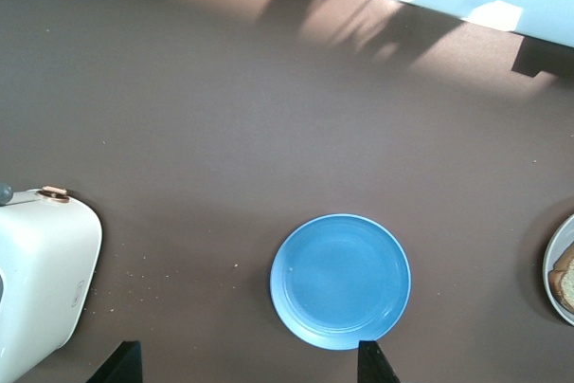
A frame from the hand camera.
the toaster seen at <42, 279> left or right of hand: left
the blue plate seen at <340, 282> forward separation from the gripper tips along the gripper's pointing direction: 37.1 cm
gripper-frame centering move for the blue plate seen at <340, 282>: right by 10.7 cm; down by 7.7 cm
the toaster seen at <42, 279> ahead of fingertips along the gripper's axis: 23.2 cm
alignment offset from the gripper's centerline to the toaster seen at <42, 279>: left by 24.4 cm; down by 3.5 cm
